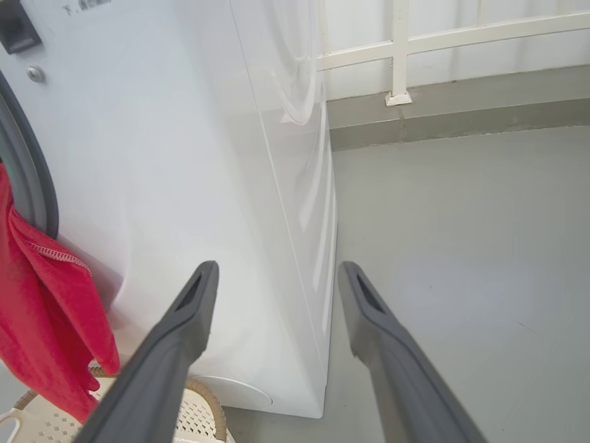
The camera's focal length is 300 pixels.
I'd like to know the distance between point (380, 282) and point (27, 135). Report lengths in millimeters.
~542mm.
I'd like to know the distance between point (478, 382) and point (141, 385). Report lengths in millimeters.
~486mm.
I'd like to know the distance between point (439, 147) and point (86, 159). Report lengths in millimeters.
~931mm.
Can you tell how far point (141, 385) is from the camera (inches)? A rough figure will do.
~2in.
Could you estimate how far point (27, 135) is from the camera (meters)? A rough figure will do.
~0.18m.
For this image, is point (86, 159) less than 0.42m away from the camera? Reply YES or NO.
YES.
